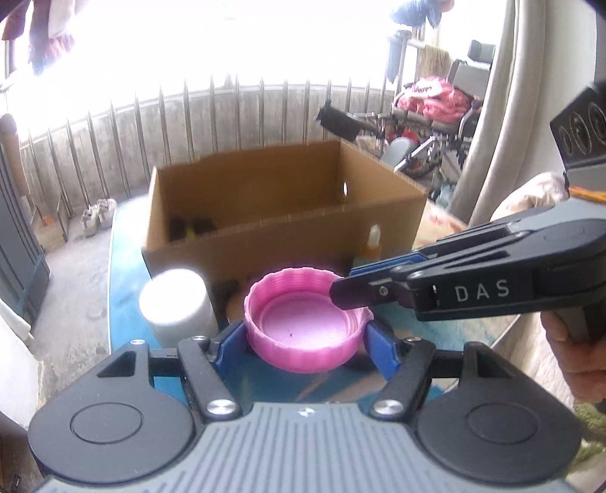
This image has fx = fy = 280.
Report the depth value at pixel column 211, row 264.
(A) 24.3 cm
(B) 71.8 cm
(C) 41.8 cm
A

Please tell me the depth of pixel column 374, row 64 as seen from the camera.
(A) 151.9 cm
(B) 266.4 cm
A

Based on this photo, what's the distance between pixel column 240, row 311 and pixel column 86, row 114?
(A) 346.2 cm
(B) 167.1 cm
B

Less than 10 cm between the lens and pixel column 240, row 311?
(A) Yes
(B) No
B

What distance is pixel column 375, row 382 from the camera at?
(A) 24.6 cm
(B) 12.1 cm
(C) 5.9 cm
A

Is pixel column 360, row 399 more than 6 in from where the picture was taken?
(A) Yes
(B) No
A

